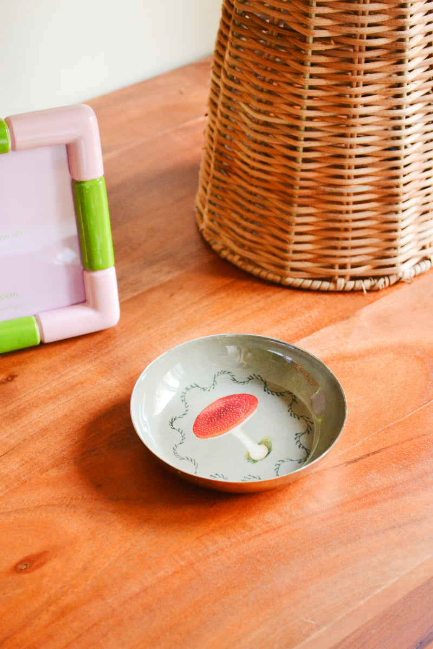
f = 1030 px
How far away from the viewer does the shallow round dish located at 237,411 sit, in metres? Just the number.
0.60
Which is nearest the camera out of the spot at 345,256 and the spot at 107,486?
spot at 107,486
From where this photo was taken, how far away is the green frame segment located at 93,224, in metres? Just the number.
0.61
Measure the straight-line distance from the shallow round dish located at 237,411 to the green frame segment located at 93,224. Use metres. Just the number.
0.14
